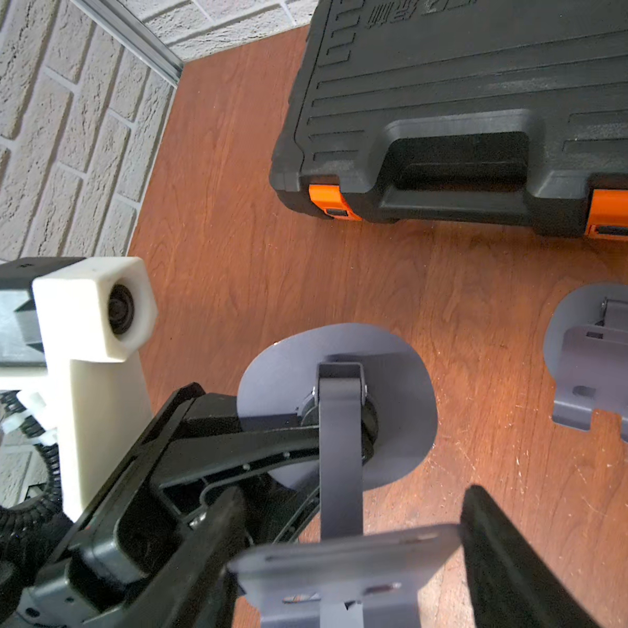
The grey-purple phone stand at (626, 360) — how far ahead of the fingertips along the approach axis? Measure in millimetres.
91 mm

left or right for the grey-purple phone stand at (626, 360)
Right

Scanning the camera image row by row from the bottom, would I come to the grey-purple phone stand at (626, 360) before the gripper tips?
No

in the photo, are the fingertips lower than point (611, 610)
No

